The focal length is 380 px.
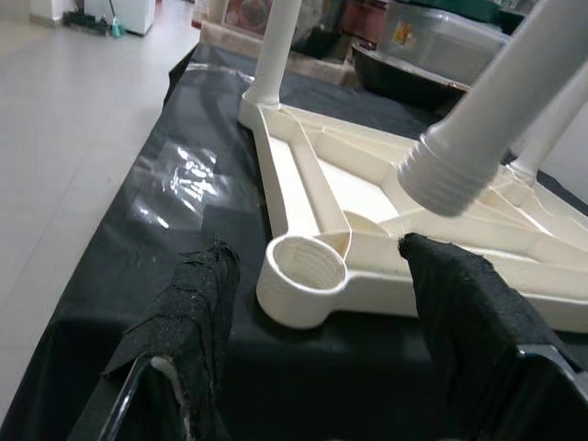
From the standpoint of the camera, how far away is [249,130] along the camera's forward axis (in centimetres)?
49.6

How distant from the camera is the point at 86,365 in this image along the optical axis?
0.194 meters

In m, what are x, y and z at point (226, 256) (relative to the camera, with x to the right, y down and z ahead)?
(-0.018, 0.009, 0.092)

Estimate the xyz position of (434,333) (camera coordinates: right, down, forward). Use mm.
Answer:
(31, 26, 85)

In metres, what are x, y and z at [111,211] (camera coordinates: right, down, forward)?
(-0.140, -0.007, 0.278)

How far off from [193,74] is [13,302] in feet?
2.472

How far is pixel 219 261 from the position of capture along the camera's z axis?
0.086 meters

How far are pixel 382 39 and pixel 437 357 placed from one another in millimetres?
1221

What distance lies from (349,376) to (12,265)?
1.111 meters

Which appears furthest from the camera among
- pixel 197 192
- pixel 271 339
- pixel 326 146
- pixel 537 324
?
pixel 326 146

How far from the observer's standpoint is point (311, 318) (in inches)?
8.94

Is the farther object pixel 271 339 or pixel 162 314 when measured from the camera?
pixel 271 339

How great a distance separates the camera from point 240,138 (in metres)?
0.463

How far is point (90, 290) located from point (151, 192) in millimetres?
116

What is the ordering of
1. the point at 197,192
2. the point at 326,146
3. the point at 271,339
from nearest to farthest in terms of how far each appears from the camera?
the point at 271,339, the point at 197,192, the point at 326,146

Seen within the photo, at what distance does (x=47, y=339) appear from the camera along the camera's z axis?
190 millimetres

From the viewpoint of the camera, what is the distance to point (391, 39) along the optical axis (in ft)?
3.563

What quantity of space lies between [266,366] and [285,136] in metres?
0.341

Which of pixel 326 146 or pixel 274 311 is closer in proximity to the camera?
pixel 274 311

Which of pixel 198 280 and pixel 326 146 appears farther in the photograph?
pixel 326 146

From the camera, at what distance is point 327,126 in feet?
1.733

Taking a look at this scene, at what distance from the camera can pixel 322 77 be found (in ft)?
4.183

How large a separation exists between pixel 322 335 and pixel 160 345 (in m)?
0.190
